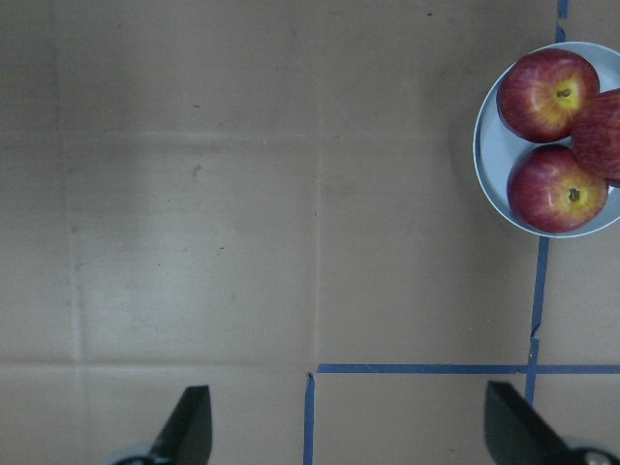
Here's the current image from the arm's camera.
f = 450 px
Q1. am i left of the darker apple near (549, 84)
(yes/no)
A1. yes

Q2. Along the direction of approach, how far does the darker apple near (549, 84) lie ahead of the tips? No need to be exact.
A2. 0.23 metres

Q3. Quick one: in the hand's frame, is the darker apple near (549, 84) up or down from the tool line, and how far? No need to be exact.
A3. up by 0.16 metres

